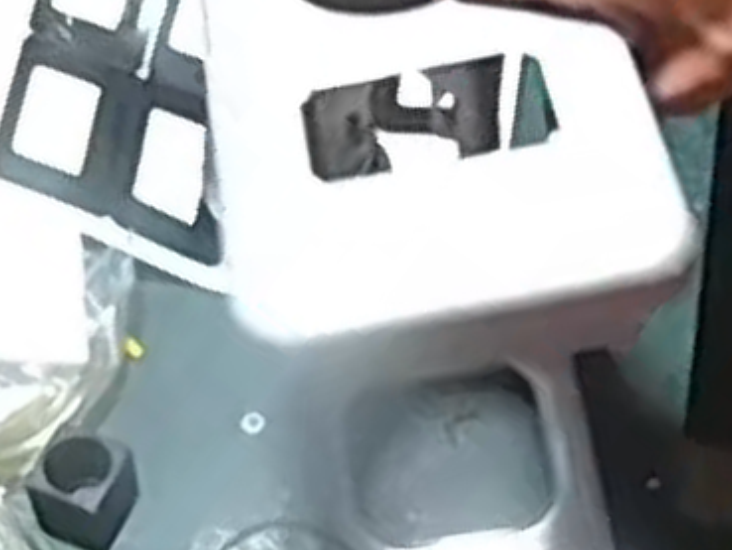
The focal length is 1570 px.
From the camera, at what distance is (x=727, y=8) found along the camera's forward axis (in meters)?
0.513

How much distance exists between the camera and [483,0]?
1.730ft

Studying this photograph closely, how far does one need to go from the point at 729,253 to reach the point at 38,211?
39.18 inches

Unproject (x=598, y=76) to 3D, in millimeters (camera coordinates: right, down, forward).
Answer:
(74, -63, 507)

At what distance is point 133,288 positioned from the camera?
862 millimetres

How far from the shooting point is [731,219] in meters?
1.714

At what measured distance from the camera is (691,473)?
1599mm

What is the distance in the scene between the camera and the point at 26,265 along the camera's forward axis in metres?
0.847

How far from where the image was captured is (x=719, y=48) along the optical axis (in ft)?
1.705

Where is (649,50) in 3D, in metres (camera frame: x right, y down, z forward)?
(0.094, -0.074, 0.526)

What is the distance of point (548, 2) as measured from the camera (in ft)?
1.703

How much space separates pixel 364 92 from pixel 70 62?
0.457 metres

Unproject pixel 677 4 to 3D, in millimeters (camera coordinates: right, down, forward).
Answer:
(100, -87, 512)

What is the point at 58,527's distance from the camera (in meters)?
0.812

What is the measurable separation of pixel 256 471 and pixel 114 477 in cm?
7.9

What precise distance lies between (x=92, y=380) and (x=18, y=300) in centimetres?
5.8

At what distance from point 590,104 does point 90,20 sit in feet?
1.674
